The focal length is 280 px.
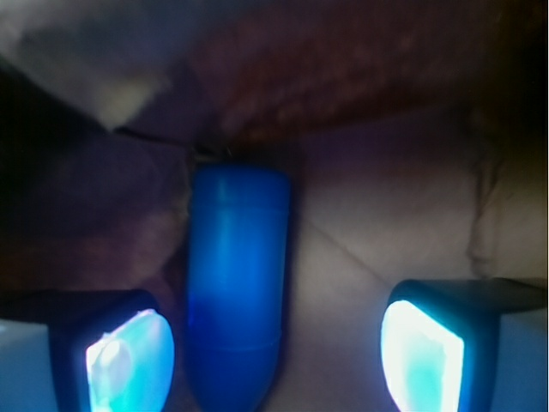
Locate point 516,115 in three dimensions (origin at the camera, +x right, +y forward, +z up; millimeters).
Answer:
(77, 77, 28)

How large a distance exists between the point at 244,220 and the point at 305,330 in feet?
0.149

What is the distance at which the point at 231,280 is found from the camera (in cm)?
8.8

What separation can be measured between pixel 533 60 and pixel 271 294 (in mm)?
111

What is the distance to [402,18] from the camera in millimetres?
82

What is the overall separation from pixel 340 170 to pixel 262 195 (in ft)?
0.097

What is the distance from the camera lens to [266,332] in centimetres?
9.1

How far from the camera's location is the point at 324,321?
0.096 meters

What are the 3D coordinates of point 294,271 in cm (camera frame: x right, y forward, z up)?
(1.2, 10.3, -2.2)

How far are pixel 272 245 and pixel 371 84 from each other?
6.5cm

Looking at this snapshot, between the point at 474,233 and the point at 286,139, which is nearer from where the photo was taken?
the point at 474,233

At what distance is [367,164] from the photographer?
3.71 inches

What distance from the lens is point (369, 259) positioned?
0.092m

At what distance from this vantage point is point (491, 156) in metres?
0.079

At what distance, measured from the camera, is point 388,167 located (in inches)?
3.60

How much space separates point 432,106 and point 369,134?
2.1cm

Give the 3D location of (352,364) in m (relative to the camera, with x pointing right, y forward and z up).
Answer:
(0.030, 0.091, -0.051)

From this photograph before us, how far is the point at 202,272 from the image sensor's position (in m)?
0.091

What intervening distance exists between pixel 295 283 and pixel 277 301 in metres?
0.011
